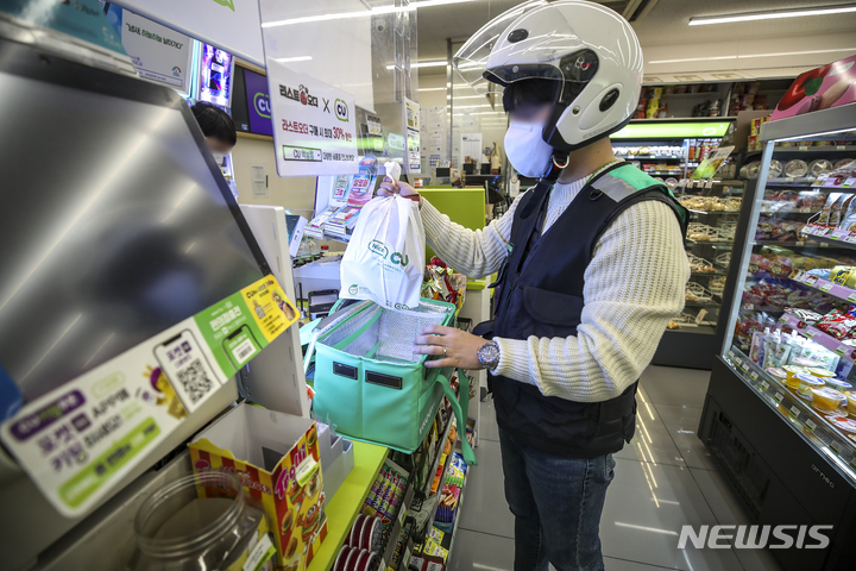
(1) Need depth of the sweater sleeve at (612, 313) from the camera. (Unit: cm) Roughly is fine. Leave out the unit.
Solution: 79
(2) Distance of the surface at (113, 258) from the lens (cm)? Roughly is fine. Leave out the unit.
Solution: 49
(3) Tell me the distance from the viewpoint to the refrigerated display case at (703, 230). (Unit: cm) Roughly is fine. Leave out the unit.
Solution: 294
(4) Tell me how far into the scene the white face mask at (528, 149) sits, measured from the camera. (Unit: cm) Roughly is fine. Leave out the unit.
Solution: 98
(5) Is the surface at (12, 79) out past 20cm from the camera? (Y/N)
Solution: Y
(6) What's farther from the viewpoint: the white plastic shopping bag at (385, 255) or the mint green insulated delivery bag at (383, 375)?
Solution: white plastic shopping bag
